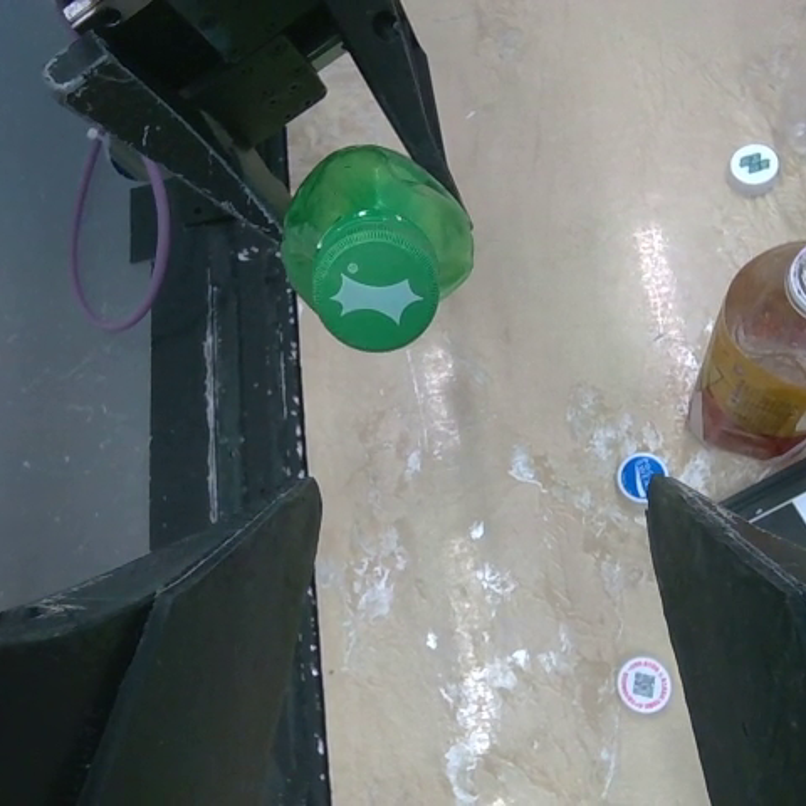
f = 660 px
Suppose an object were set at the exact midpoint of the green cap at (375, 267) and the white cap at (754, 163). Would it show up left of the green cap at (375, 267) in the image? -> no
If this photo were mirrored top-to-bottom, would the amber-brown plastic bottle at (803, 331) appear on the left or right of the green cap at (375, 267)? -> right
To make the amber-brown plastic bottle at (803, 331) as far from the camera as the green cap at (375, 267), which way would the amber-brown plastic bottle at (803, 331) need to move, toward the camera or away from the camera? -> toward the camera
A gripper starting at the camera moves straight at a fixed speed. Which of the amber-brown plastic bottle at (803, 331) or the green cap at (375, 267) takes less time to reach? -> the green cap
